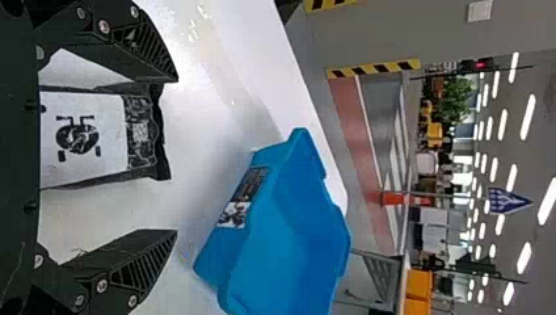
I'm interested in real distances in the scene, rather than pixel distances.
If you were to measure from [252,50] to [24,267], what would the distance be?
37.3 cm

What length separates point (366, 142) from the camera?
4.042 meters

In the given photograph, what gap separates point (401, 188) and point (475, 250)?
80.17 inches

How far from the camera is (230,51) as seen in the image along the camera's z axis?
0.365 metres

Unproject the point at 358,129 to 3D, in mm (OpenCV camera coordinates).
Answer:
(1042, -353, 3683)

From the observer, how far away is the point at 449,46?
81.77 inches

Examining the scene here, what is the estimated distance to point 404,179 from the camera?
723.5 centimetres

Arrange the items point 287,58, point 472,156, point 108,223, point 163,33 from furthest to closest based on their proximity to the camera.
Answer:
point 472,156, point 287,58, point 163,33, point 108,223

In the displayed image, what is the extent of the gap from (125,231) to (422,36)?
2.401 meters

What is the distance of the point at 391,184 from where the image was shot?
576.4 centimetres

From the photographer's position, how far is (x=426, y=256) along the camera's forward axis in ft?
26.449

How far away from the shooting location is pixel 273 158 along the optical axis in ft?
1.214

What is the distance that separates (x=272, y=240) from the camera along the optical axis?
1.526 feet

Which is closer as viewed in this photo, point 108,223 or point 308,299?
point 108,223

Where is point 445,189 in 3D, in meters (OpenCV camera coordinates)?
(5.569, 1.109, 9.414)

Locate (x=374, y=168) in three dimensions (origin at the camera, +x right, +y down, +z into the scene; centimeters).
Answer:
(152.6, 19.4, 450.8)

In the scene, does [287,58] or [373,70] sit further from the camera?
[373,70]

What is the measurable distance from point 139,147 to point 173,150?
75 millimetres

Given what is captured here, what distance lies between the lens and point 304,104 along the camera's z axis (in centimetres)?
55.7

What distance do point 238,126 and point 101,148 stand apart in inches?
8.08

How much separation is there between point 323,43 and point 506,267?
542.7 centimetres

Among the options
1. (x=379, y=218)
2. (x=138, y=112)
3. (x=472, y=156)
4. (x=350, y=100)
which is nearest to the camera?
(x=138, y=112)
